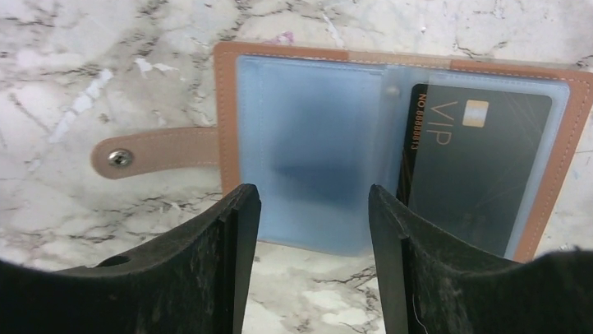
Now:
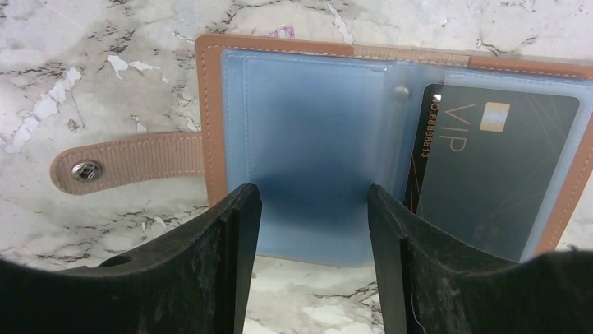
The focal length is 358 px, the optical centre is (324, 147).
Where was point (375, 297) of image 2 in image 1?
[370, 285]
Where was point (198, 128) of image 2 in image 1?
[212, 123]
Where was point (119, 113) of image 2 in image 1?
[144, 108]
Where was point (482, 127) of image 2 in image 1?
[465, 122]
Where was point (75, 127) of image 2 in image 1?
[106, 120]
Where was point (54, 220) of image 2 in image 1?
[85, 203]
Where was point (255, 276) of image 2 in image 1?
[259, 260]
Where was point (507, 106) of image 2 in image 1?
[486, 104]
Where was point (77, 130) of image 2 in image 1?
[108, 123]
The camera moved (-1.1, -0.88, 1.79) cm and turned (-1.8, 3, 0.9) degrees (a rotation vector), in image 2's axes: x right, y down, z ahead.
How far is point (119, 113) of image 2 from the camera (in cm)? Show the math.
Match in image 1: (144, 108)
Lens distortion: small
With the camera's turn undone = (144, 108) rotated by (1.8, -3, -0.9) degrees = (118, 98)
Shift in y = 98 - 113 = -15 px
Pixels from centre = 98 - 147 = -49 px
Depth = (focal length * move down - pixels from centre * move ahead) / shift = (358 * (-0.88) - (-49) * 1.79) / (-15) = (-315.04 - (-87.71)) / (-15) = -227.33 / (-15) = 15.2 cm
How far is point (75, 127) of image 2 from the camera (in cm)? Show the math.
Match in image 1: (106, 120)
Lens distortion: small
With the camera's turn undone = (106, 120) rotated by (1.8, -3, -0.9) degrees = (78, 111)
Shift in y = 111 - 127 = -16 px
Pixels from centre = 111 - 147 = -36 px
Depth = (focal length * move down - pixels from centre * move ahead) / shift = (358 * (-0.88) - (-36) * 1.79) / (-16) = (-315.04 - (-64.44)) / (-16) = -250.6 / (-16) = 15.7 cm
